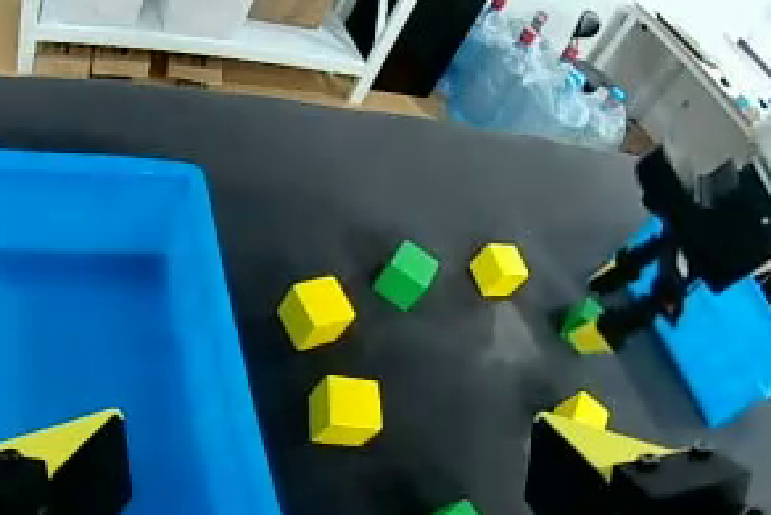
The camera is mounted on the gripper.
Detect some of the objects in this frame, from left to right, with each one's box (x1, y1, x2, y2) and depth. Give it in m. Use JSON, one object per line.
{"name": "white storage shelf", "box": [37, 0, 364, 77], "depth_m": 1.755}
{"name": "yellow cube", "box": [277, 275, 354, 351], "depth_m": 0.314}
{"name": "yellow cube", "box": [309, 375, 383, 446], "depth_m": 0.279}
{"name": "green cube", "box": [372, 240, 441, 312], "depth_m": 0.368}
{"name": "yellow cube", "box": [470, 243, 528, 298], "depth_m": 0.412}
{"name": "yellow cube", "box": [554, 391, 610, 430], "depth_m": 0.341}

